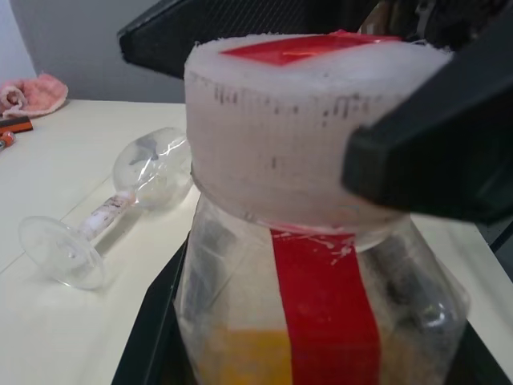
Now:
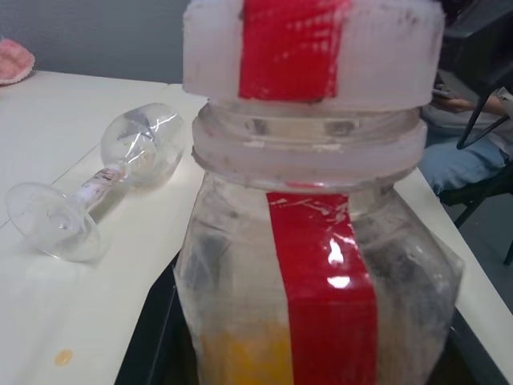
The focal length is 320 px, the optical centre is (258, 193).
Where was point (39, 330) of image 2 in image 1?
[43, 361]
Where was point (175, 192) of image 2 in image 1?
[185, 215]
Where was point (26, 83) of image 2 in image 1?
[59, 112]
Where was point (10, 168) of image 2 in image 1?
[36, 196]
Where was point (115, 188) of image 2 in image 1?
[129, 212]
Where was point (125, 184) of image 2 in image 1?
[138, 208]
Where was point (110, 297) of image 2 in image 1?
[112, 326]
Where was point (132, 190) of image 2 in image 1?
[145, 213]
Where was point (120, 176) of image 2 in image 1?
[130, 202]
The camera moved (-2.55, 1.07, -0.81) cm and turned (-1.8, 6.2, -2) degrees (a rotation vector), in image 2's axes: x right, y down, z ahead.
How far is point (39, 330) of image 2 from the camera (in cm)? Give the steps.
Match in image 1: (43, 361)
Lens distortion: small
Without the rotation = (43, 361) rotated by (1.8, -6.2, 2) degrees = (-13, 353)
Parallax in x = -13 - 39 = -52 px
Pixels from centre = -13 - 258 = -271 px
Depth = (focal length * move right - pixels from centre * move ahead) / parallax = (320 * (-2.55) - (-271) * (-0.81)) / (-52) = (-816 - 219.51) / (-52) = -1035.51 / (-52) = 19.9 cm
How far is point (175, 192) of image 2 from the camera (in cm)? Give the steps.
Match in image 1: (185, 215)
Lens distortion: small
Without the rotation = (185, 215) rotated by (1.8, -6.2, 2) degrees = (147, 202)
Parallax in x = 147 - 175 = -28 px
Pixels from centre = 147 - 258 = -111 px
Depth = (focal length * move right - pixels from centre * move ahead) / parallax = (320 * (-2.55) - (-111) * (-0.81)) / (-28) = (-816 - 89.91) / (-28) = -905.91 / (-28) = 32.4 cm
